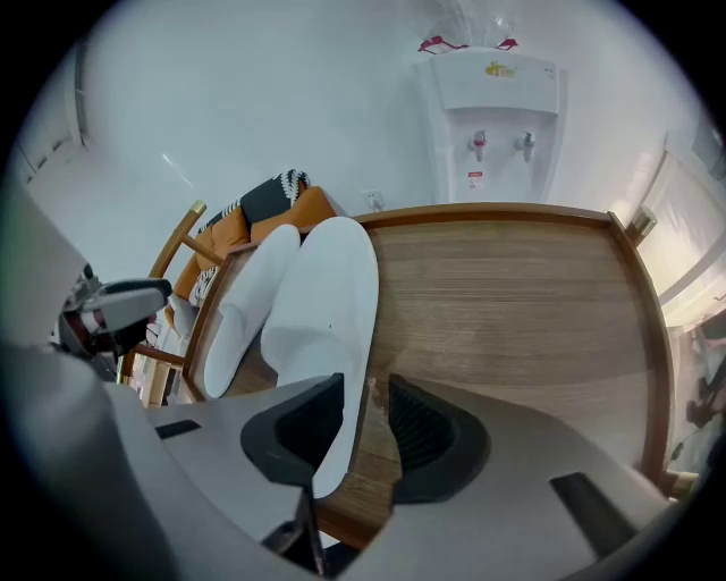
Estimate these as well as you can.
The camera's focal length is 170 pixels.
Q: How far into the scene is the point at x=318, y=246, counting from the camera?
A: 156 millimeters
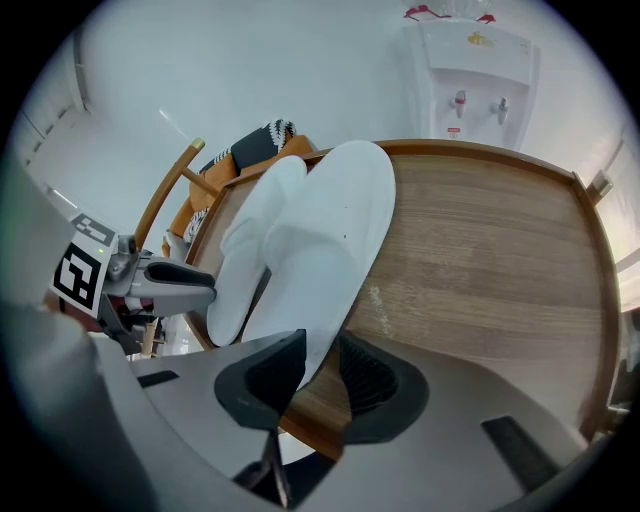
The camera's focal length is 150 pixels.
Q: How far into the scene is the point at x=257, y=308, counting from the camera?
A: 139 millimeters
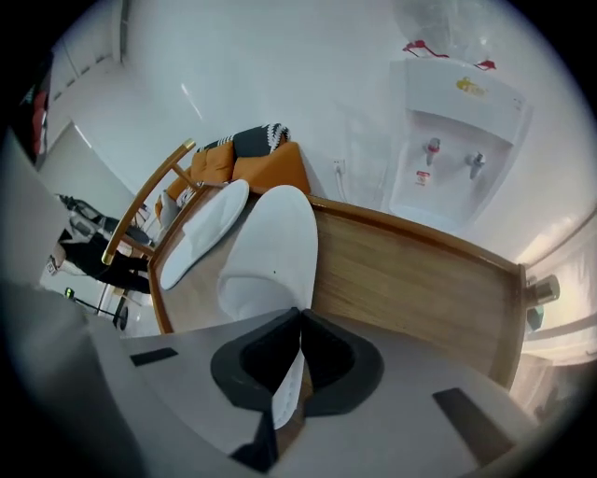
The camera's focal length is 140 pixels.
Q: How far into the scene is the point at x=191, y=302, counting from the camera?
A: 176 millimeters
